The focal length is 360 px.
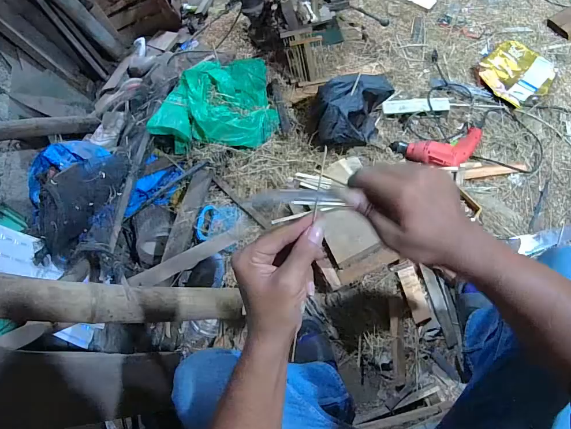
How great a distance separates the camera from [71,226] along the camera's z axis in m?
0.82

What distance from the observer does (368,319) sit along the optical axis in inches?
31.84

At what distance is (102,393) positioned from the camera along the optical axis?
0.72m

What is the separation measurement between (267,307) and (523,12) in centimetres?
145.7

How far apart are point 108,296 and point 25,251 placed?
0.45 metres

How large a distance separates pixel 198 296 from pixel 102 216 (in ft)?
1.12

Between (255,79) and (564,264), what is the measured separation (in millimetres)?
937

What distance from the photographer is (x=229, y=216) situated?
0.98 m

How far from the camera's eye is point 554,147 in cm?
82.2

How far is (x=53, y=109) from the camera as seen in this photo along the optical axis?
1.18 meters

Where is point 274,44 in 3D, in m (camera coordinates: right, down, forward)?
(-0.038, -0.541, 1.048)

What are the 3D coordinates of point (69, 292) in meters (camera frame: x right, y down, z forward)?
(-0.396, 0.139, 0.552)

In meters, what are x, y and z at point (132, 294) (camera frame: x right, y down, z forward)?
(-0.314, 0.161, 0.667)

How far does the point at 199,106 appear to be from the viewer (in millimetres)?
945

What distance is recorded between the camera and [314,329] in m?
0.86

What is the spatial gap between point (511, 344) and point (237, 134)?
31.98 inches

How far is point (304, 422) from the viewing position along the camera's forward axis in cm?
42.9

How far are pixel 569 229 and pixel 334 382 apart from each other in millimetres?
743
